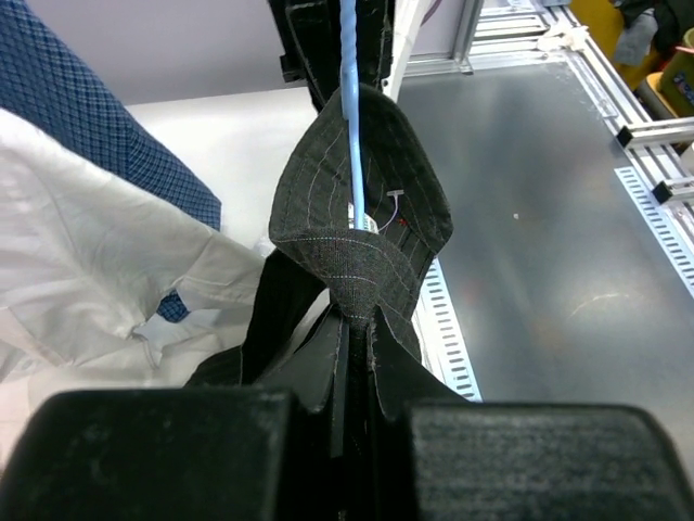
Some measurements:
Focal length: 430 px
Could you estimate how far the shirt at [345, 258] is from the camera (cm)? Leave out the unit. 13
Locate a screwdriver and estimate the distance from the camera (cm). No screwdriver in view.
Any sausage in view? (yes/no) No.
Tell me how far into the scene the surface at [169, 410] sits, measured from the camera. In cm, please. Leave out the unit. 3
